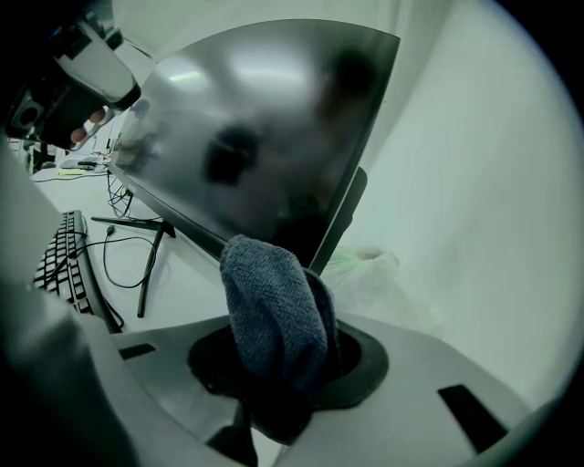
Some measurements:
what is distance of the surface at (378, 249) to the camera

0.264 metres

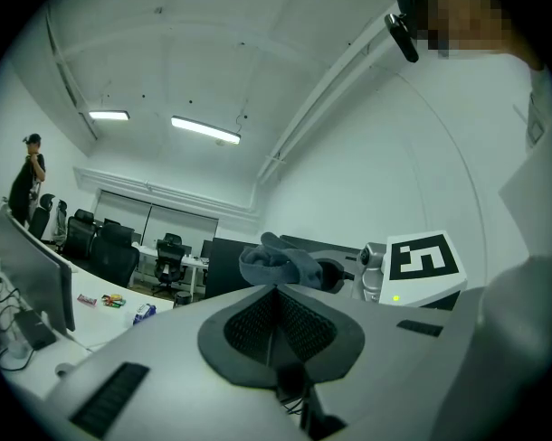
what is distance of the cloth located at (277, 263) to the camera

0.140 metres

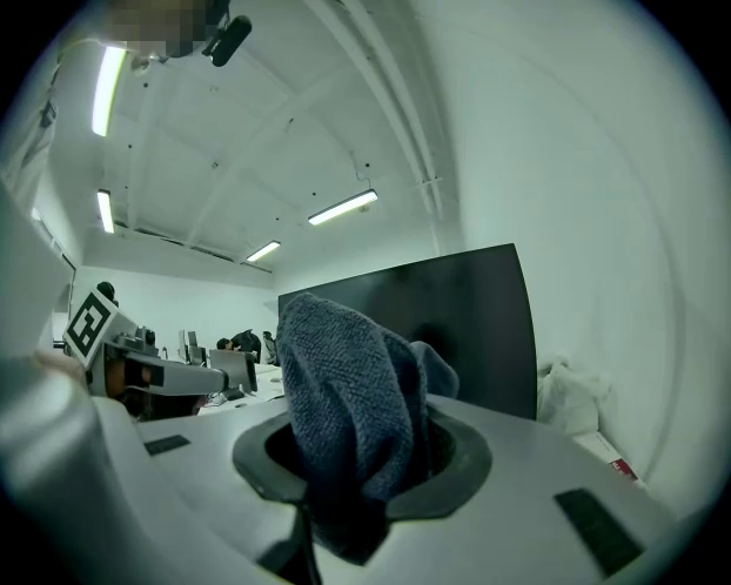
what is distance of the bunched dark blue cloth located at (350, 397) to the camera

0.059 metres

